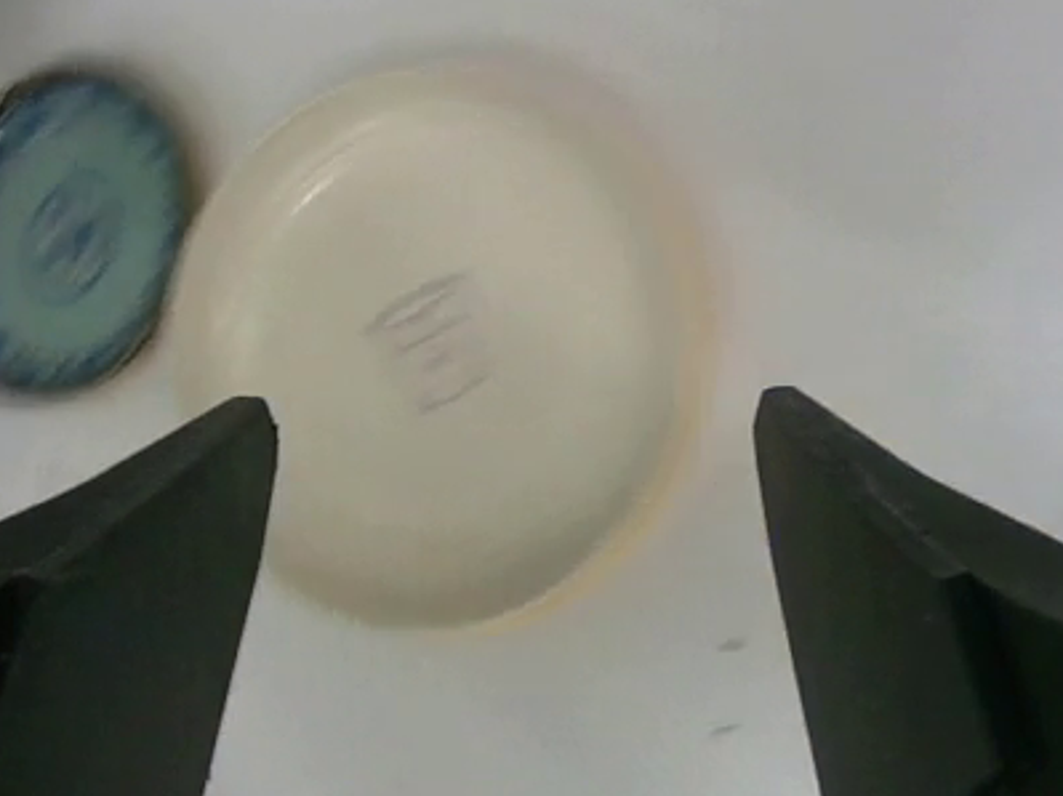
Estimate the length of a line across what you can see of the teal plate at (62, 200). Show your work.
Real size: about 14.1 cm
Edges: (7, 387), (104, 74)
Apparent size = sqrt((104 - 7)^2 + (387 - 74)^2) = 328 px
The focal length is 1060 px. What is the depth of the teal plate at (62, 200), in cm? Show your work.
Depth = focal length * real size / apparent size = 1060 * 14.1 / 328 = 45.6 cm
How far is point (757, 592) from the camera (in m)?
0.341
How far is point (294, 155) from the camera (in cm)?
39.7
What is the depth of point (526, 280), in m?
0.374
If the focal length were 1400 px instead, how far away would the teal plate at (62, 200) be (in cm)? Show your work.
Depth = focal length * real size / apparent size = 1400 * 14.1 / 328 = 60.2 cm
